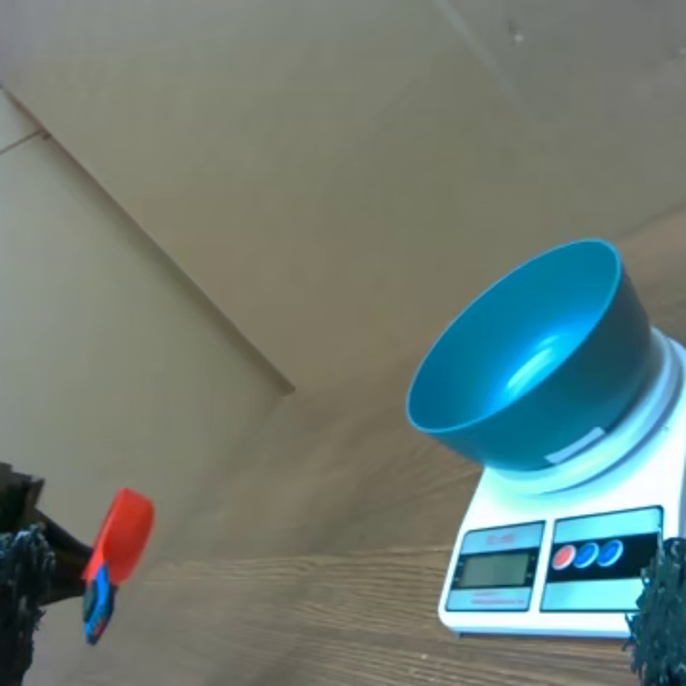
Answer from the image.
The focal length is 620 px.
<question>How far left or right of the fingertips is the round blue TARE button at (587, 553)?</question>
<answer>The lateral offset of the round blue TARE button at (587, 553) from the gripper fingertips is 0.124 m right.</answer>
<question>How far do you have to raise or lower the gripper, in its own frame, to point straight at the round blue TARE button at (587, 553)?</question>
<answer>The up/down offset of the round blue TARE button at (587, 553) from the tool axis, in the tool frame, is 0.167 m down.</answer>
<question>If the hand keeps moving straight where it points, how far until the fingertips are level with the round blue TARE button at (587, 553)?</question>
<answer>In the pointing direction, the distance still to close between the jaws and the round blue TARE button at (587, 553) is 0.179 m.</answer>
